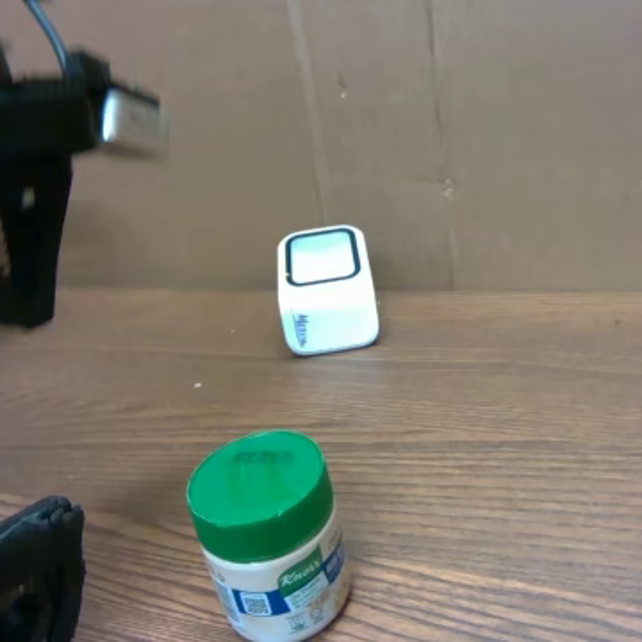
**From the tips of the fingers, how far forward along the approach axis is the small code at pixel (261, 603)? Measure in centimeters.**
Around 10.9 centimeters

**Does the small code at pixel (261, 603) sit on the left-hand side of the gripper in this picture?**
Yes

